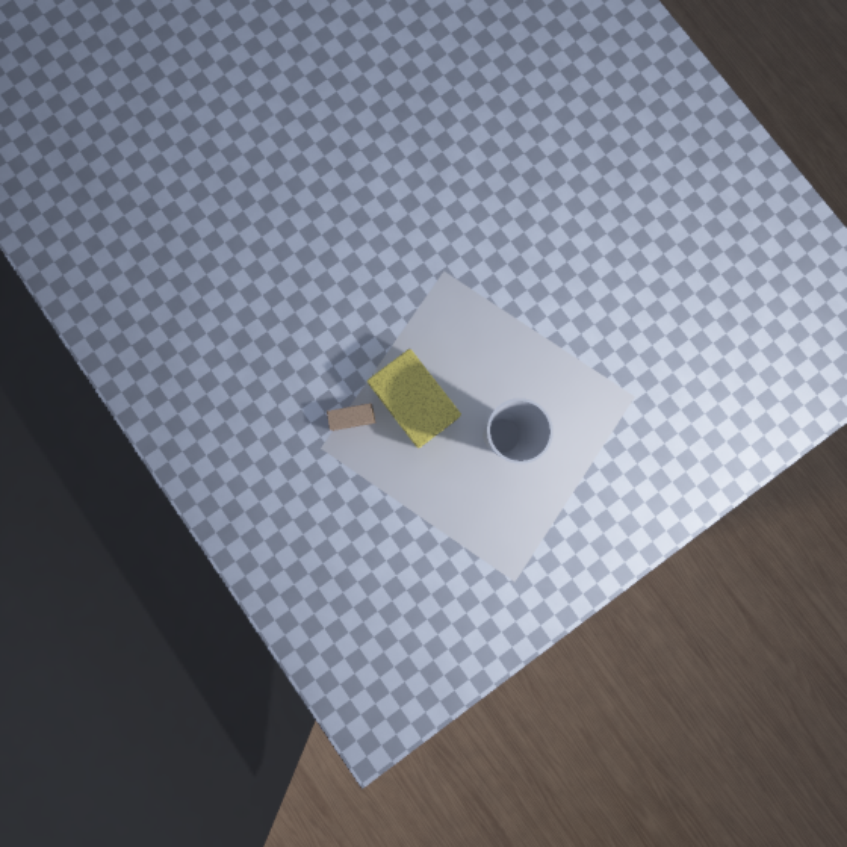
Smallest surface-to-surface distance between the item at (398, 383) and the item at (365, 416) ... 1.2 centimetres
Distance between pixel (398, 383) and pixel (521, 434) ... 16.9 centimetres
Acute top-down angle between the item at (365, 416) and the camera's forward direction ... 80 degrees
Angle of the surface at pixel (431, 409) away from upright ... 90 degrees
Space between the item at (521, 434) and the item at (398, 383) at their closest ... 3.3 centimetres
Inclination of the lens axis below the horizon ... 86 degrees
